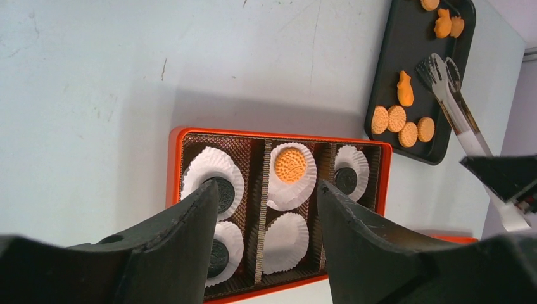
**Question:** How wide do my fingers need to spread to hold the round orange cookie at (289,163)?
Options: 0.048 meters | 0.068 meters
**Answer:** 0.048 meters

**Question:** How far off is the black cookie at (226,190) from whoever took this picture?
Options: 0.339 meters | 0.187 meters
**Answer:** 0.339 meters

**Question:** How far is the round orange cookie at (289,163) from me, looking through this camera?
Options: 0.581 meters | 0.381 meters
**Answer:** 0.381 meters

